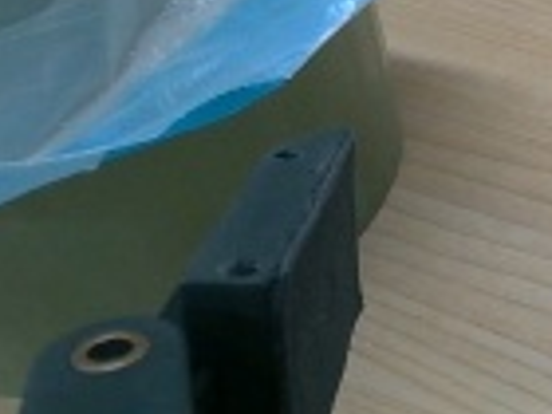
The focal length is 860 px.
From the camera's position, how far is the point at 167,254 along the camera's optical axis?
0.217 m

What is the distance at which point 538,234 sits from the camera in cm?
22.3

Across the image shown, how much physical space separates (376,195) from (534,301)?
0.210 ft

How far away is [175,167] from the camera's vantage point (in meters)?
0.202

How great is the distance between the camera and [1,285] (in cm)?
21.7

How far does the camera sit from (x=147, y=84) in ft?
0.517

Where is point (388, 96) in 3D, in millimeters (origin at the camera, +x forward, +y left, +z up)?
(259, -34, 34)

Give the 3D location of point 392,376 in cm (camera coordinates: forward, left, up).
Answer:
(20.7, -2.8, -4.0)

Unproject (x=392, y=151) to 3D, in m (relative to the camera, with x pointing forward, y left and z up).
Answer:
(0.260, -0.036, 0.017)

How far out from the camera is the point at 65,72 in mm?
166

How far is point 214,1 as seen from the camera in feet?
0.532

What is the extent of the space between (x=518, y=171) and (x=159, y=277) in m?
0.104

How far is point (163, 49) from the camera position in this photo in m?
0.162

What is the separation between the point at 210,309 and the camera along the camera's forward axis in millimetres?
76
